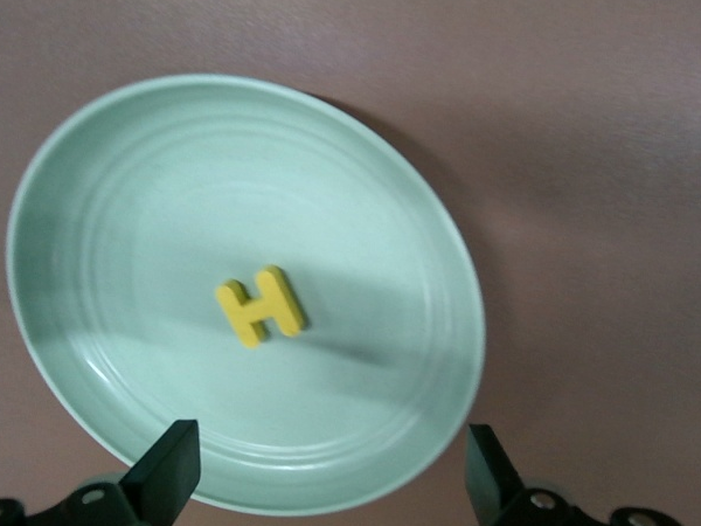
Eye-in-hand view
- What is the depth value of the spot at pixel (488, 496) (cm)?
= 12
- Need to know the nearer one: the spot at pixel (626, 95) or the spot at pixel (651, 462).
= spot at pixel (626, 95)
- Looking at this photo, is the spot at pixel (490, 472) farther from the camera than the spot at pixel (175, 64)? True or false?
= False
- What's the camera's distance to the spot at pixel (373, 85) (cm)?
= 17
- Depth reading at the spot at pixel (592, 180) (cm)?
= 17
